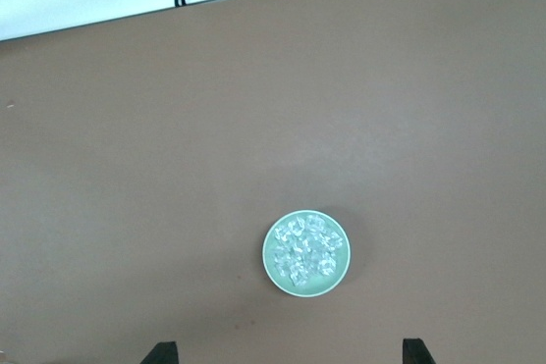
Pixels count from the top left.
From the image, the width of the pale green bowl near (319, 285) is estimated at 0.14 m.
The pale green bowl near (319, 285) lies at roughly 0.60 m from the camera.
